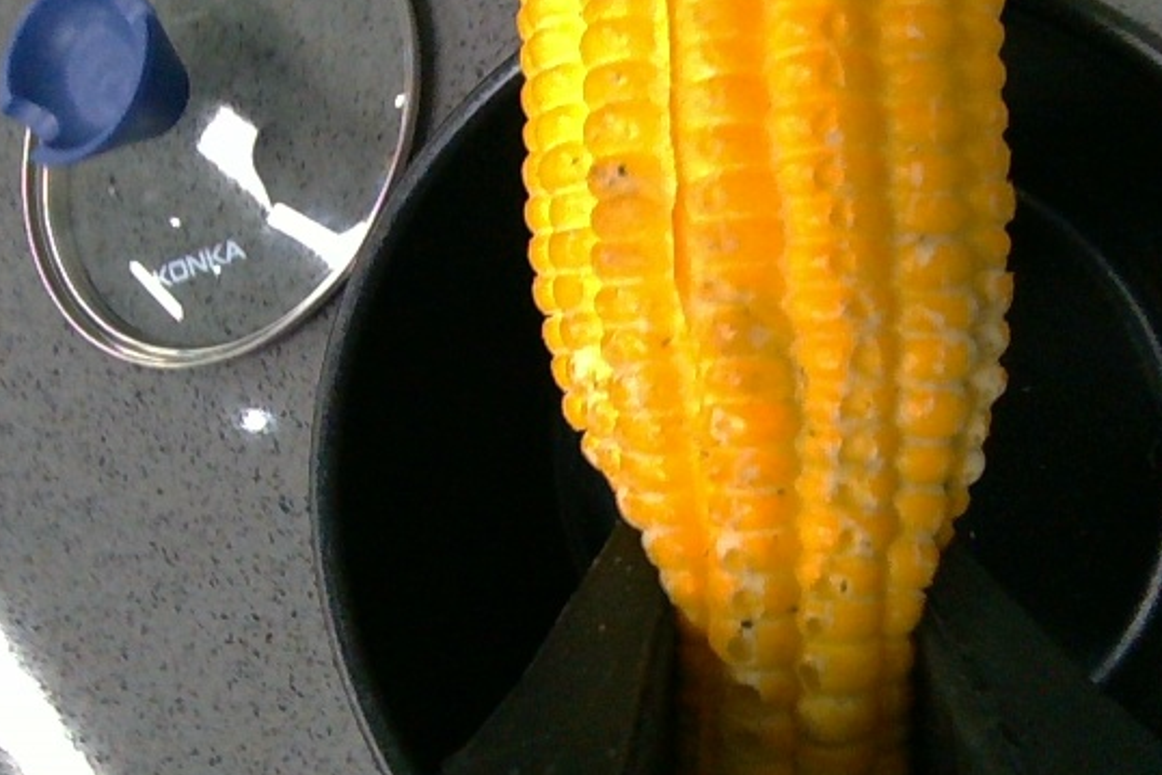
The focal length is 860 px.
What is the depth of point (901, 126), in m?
0.072
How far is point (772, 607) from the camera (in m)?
0.072
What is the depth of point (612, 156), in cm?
7.6
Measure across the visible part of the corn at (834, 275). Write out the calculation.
Real size ≈ 4.5 cm
Endpoints: (534, 288), (1007, 269)
Size in the image = √((1007 - 534)² + (288 - 269)²) = 473 px
